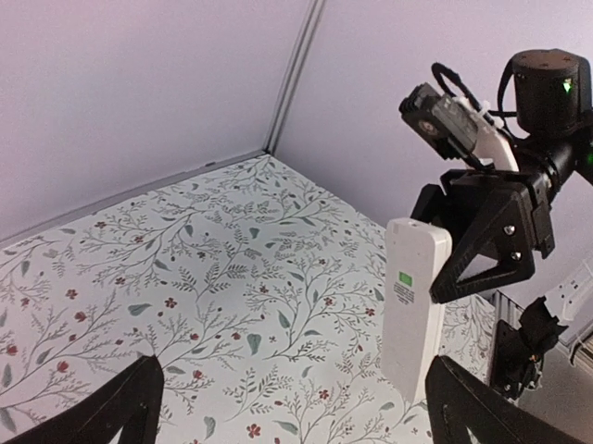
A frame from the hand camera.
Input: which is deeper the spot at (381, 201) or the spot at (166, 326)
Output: I'd go with the spot at (381, 201).
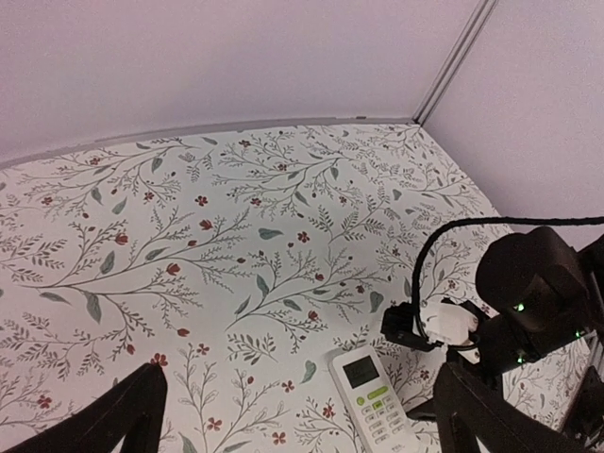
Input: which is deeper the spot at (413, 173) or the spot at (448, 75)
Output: I'd go with the spot at (448, 75).
